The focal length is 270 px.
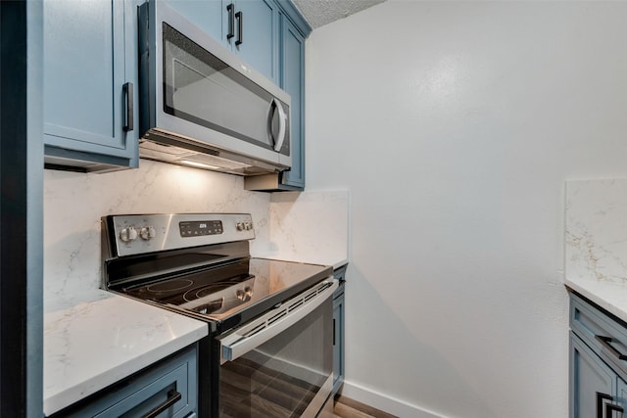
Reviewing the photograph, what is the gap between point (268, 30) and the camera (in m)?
1.39

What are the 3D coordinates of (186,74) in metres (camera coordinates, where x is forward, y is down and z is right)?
(0.90, -0.45, -0.43)

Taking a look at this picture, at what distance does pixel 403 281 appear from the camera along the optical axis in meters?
1.47

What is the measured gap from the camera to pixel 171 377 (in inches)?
24.4

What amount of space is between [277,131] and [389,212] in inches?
29.5

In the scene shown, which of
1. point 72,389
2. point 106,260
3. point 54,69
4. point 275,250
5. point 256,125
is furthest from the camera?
point 275,250

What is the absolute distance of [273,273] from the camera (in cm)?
124

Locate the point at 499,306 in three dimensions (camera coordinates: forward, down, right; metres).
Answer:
(1.28, 0.46, 0.88)

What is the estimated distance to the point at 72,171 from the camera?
925 mm

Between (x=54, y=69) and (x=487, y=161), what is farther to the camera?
(x=487, y=161)

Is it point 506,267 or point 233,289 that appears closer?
point 233,289

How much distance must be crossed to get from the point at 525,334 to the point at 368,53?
165 centimetres

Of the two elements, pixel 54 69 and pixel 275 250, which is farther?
pixel 275 250

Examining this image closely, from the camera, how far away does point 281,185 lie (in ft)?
5.14

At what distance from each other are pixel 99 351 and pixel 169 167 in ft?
2.94

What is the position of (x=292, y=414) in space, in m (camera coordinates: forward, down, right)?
(1.01, 0.77, -0.08)

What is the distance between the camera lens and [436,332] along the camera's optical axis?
55.0 inches

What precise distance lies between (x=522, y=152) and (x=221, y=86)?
52.8 inches

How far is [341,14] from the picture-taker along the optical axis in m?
1.60

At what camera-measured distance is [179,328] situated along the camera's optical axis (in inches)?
25.5

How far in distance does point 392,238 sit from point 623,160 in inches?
38.5

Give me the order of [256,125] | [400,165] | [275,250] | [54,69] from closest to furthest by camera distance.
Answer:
1. [54,69]
2. [256,125]
3. [400,165]
4. [275,250]

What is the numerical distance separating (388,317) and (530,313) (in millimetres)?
647
